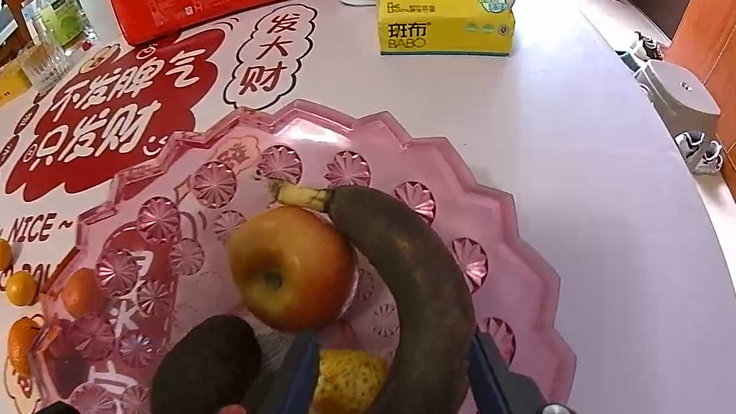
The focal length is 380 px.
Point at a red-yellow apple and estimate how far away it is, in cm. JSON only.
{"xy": [290, 269], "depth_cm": 16.3}
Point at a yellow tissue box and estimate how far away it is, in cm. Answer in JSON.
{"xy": [443, 15], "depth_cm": 29.8}
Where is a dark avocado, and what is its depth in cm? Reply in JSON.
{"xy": [203, 377], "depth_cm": 14.7}
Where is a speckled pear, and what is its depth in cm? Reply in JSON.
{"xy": [345, 392], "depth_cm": 13.5}
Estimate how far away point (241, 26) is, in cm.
38.8
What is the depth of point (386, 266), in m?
0.167
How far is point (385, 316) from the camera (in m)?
0.203
